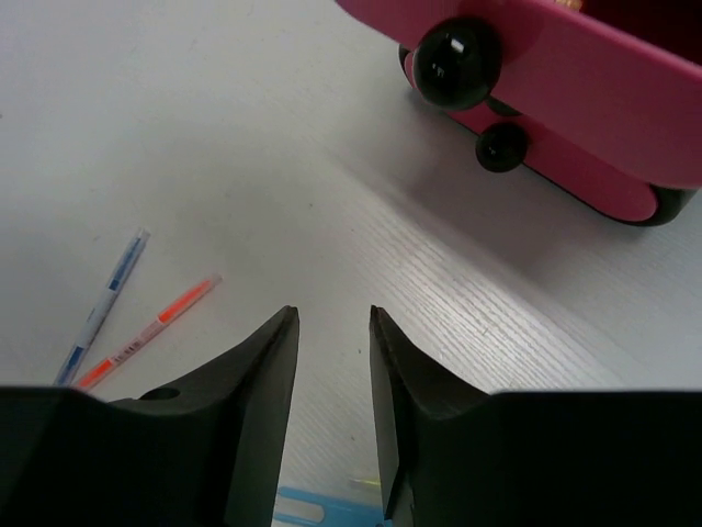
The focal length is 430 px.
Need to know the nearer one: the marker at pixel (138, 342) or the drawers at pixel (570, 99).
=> the drawers
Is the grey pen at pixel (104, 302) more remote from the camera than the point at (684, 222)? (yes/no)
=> yes
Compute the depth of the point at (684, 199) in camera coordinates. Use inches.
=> 9.0 in
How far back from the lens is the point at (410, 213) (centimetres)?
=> 30.0 cm
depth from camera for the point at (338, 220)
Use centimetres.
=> 31.1 cm
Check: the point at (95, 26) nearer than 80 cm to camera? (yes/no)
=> yes
